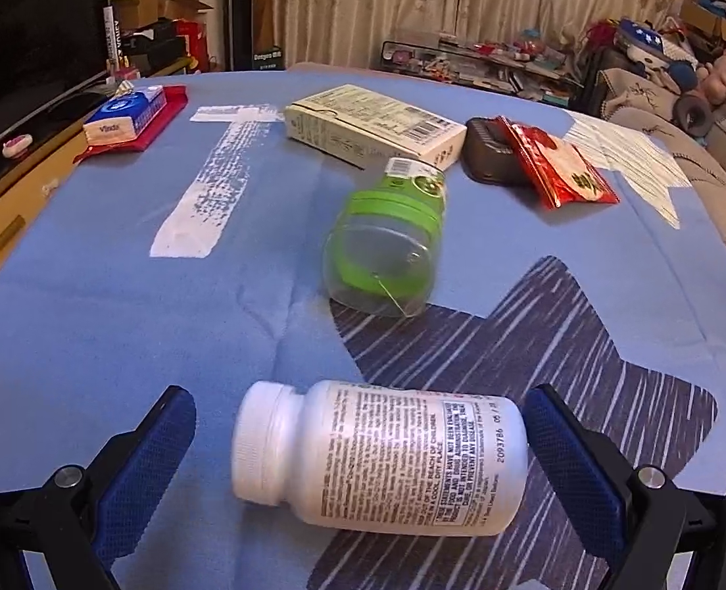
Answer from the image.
Prompt: Compare the depth of the blue cloth at column 95, row 308 and the white pill bottle at column 385, row 456. Which is farther?
Response: the blue cloth

Prompt: Compare the depth of point column 154, row 123 and point column 417, row 238. Which is farther?
Response: point column 154, row 123

Prompt: Compare the depth of point column 507, row 93 and point column 24, row 372. Which is farther?
Response: point column 507, row 93

Prompt: Compare the depth of point column 98, row 406 and point column 622, row 50. Which is farther?
Response: point column 622, row 50

Prompt: camera to point column 282, row 189 distance pls
Response: approximately 25.5 centimeters

